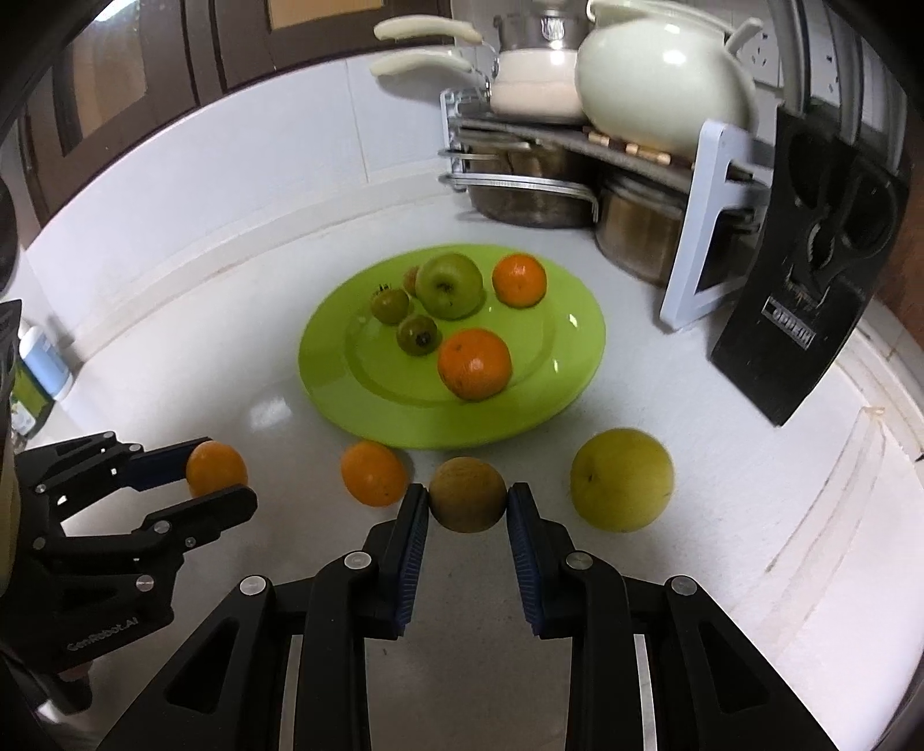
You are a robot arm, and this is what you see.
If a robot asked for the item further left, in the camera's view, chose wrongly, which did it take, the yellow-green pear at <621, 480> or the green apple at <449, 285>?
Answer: the yellow-green pear
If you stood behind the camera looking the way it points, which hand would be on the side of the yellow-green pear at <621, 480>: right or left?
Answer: right
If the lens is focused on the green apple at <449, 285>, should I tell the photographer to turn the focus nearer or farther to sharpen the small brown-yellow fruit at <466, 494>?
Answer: nearer
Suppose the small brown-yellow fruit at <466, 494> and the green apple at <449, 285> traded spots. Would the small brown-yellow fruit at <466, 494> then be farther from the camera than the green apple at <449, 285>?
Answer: yes
